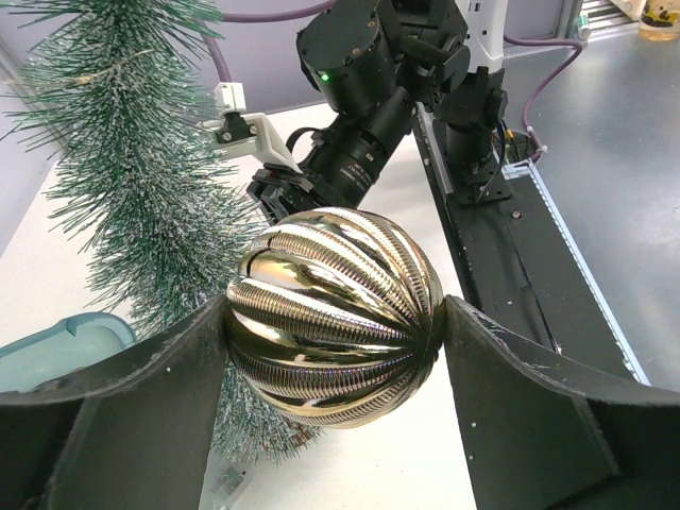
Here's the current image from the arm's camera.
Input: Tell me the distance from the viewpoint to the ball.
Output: Maybe 0.120 meters.
